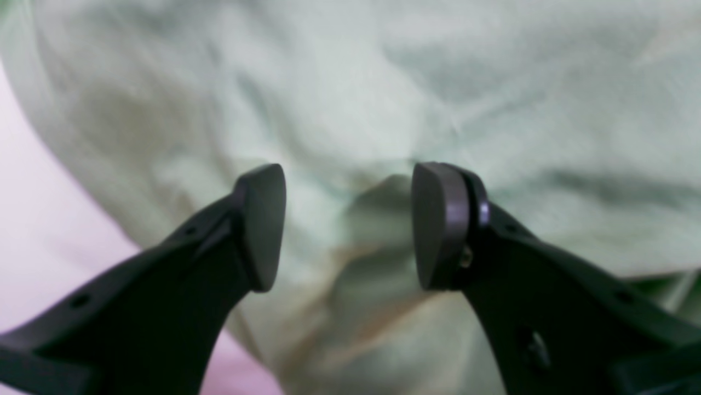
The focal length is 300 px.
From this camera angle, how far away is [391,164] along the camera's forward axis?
0.131 m

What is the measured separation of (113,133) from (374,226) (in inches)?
5.25

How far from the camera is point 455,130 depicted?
13.0 cm

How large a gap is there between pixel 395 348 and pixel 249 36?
157 millimetres

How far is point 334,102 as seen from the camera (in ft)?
0.417

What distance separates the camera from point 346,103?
0.127m

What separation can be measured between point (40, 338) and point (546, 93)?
0.162 m

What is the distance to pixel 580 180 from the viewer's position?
12.4cm

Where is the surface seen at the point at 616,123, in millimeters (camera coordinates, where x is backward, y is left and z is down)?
(-118, -105, -31)

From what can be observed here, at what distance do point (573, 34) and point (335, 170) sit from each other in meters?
0.108

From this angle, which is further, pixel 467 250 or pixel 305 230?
pixel 305 230

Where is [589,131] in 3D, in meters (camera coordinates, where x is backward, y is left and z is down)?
(-0.120, -0.095, -0.028)

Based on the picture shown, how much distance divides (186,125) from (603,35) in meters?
0.178

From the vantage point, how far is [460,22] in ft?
0.379

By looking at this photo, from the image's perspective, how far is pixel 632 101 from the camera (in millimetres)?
116

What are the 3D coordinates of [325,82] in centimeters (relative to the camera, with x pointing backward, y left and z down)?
(-12.6, 1.3, -5.0)

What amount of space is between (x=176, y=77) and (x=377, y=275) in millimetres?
128

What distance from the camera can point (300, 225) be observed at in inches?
5.32

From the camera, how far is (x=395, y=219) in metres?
0.134
